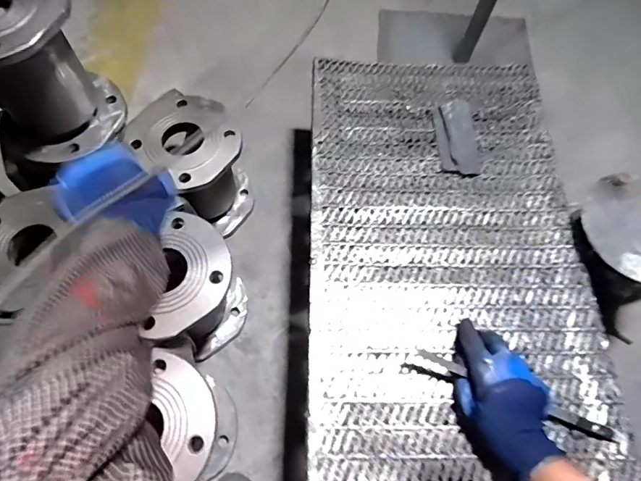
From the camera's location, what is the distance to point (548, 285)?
22.94 inches

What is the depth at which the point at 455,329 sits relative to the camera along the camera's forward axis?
21.71 inches

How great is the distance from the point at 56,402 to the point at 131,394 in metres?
0.040

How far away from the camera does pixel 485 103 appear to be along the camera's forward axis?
0.716 m

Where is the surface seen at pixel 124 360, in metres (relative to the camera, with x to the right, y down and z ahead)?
(-0.113, 0.069, 0.242)

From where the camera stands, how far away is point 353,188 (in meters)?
0.640

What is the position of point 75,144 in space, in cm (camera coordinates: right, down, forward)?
(-36.9, -14.5, 63.0)

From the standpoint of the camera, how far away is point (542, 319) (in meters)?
0.563

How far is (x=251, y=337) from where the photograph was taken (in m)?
0.733

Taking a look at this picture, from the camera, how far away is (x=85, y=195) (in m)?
0.395

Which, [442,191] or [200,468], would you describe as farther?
[442,191]

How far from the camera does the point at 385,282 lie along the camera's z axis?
0.582 metres

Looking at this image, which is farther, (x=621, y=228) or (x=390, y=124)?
(x=390, y=124)

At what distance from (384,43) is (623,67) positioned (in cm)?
61.8

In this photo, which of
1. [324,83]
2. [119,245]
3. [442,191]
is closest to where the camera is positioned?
[119,245]

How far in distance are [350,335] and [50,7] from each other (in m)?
0.536

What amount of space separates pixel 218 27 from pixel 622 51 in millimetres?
994

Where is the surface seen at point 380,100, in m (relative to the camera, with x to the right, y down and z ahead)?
(0.102, -0.238, 0.711)

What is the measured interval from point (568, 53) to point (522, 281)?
1022mm

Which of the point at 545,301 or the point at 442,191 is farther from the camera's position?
the point at 442,191

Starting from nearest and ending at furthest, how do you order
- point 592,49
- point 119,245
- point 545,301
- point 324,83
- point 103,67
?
point 119,245, point 545,301, point 324,83, point 103,67, point 592,49

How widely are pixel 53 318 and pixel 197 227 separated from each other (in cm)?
37.0

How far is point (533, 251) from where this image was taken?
1.994ft
